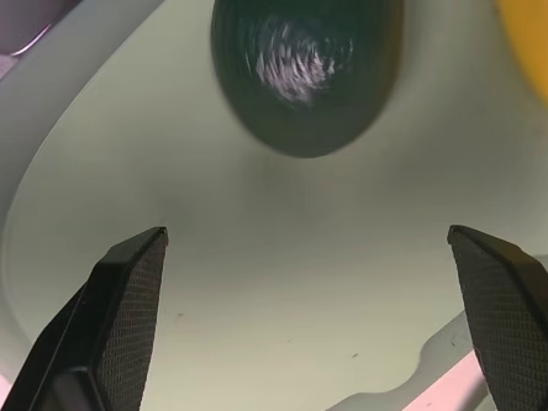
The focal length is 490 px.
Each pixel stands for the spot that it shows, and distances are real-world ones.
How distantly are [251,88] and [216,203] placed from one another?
1.84 inches

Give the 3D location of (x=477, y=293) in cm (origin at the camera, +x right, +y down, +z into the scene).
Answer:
(4.5, 2.0, 10.8)

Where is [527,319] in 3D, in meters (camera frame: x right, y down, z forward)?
(0.044, 0.020, 0.085)

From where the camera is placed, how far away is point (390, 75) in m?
0.192

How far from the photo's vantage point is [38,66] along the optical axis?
0.562ft

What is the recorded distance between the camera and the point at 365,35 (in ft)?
0.604

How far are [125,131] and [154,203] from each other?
0.029 metres

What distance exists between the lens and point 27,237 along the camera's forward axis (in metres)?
0.187

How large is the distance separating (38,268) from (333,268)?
120 millimetres

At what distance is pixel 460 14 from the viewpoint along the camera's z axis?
0.190m

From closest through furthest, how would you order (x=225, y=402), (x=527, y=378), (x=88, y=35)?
(x=527, y=378), (x=88, y=35), (x=225, y=402)

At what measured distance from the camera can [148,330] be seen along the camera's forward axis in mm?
111

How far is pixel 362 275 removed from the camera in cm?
21.3

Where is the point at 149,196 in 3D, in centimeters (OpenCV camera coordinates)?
(-4.8, -0.3, 18.9)

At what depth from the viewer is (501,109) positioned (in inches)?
7.96

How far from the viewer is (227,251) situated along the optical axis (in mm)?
200

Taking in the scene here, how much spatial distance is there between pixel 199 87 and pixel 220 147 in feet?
0.078

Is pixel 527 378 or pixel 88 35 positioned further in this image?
pixel 88 35

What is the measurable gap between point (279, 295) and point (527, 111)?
5.08 inches

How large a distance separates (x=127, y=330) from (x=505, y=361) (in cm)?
7.4

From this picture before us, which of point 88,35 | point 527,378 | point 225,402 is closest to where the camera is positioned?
point 527,378

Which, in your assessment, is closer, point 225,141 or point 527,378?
point 527,378
